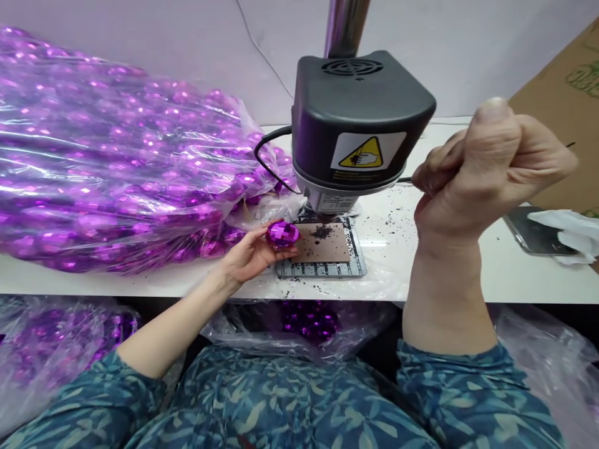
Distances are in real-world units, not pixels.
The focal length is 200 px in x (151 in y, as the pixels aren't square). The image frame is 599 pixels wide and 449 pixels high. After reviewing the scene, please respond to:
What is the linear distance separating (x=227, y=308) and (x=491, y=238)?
62.3cm

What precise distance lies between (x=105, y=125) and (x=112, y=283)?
427 millimetres

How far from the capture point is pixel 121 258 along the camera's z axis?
0.281 meters

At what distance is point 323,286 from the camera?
388mm

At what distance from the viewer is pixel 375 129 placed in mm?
116

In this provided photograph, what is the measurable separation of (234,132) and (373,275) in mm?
485

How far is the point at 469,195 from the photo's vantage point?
0.133 metres

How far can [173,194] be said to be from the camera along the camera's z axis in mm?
292

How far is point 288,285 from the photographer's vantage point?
0.386 meters

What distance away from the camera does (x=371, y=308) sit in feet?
1.930

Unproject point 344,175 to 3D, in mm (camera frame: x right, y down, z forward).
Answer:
(32, -46, 147)

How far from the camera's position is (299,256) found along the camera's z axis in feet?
1.268

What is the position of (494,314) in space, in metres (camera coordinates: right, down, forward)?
(0.416, 0.259, 0.475)

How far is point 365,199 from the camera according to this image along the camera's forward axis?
521 mm

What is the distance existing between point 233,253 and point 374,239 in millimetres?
311

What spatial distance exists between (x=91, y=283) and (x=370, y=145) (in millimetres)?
587

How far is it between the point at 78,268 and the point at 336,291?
0.433m

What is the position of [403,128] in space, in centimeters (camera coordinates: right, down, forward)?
(5.8, -7.2, 12.0)
